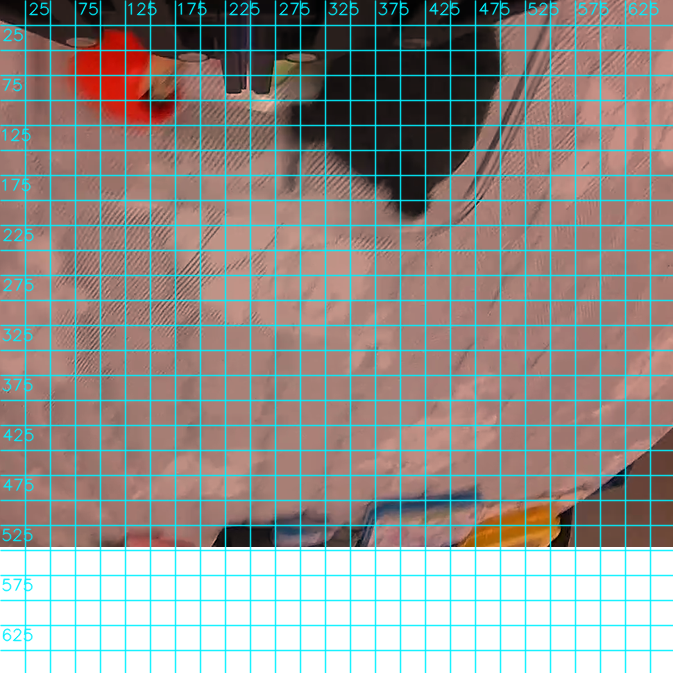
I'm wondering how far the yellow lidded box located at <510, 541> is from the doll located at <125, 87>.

Roughly 78.0cm

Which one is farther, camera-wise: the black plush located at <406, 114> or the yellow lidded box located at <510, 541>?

The yellow lidded box

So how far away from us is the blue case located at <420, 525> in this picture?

Roughly 61.0cm

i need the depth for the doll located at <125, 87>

Roughly 17.3cm

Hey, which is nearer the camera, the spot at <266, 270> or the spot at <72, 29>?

The spot at <72, 29>

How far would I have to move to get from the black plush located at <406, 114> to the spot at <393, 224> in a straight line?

Roughly 12.8cm

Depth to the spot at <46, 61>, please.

Roughly 20.3cm

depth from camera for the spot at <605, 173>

Roughly 27.7cm

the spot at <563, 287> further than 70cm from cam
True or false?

False

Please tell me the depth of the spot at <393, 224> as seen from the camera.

Roughly 29.4cm

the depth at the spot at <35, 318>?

Roughly 33.7cm

